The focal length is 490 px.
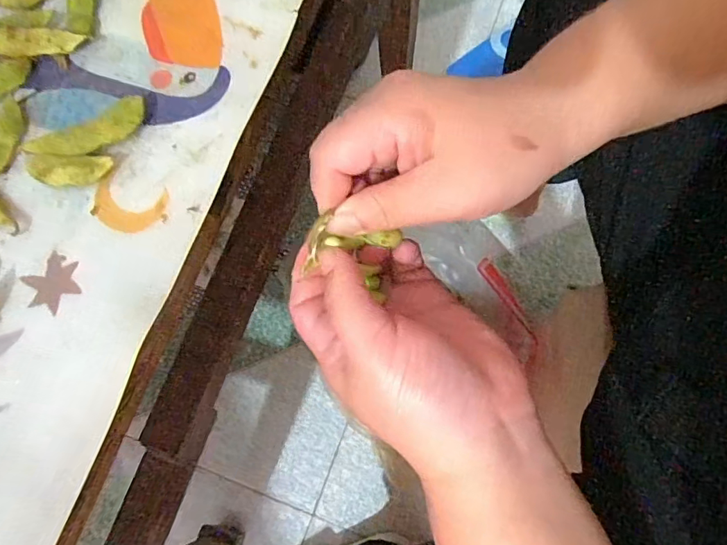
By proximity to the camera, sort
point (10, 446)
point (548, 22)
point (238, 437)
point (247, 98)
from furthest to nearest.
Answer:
point (238, 437) → point (548, 22) → point (247, 98) → point (10, 446)

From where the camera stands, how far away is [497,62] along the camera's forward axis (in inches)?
31.60

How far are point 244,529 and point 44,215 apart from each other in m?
0.568

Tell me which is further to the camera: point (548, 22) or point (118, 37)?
point (548, 22)

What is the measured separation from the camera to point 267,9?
8.49 inches

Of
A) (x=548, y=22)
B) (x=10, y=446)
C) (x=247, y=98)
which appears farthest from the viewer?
(x=548, y=22)

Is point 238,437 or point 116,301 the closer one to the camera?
point 116,301

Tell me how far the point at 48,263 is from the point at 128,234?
0.032 metres

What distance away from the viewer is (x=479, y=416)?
0.180 meters

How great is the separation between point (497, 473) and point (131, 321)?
0.144 meters

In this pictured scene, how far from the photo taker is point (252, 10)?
21.6cm

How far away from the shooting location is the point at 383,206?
20.5cm

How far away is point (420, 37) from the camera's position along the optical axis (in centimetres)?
80.7

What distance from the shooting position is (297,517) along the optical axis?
0.637 metres

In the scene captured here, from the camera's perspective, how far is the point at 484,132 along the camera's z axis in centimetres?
18.9

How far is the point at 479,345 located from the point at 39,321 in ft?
0.569

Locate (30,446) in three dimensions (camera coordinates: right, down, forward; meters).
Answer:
(-0.117, 0.061, 0.172)

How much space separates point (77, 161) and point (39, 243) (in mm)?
35

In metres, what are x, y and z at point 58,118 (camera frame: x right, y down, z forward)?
(-0.129, -0.065, 0.207)

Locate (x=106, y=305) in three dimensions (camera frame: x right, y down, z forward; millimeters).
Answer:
(-97, 12, 184)

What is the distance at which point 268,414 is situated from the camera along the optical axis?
676mm

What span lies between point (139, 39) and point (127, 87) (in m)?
0.024

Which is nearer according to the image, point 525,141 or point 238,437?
point 525,141
